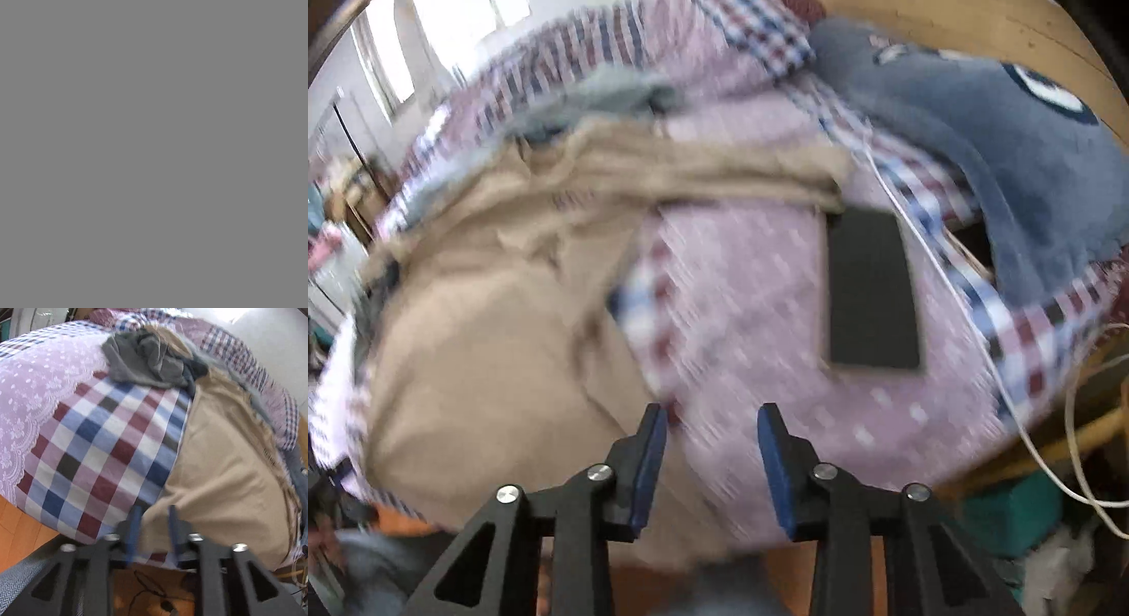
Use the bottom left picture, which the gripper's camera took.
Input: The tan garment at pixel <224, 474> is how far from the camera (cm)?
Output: About 21.9 cm
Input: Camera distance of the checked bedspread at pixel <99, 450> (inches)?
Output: About 6.2 in
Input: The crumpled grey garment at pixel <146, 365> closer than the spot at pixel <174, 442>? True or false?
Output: False
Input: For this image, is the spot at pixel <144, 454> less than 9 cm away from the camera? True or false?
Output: False
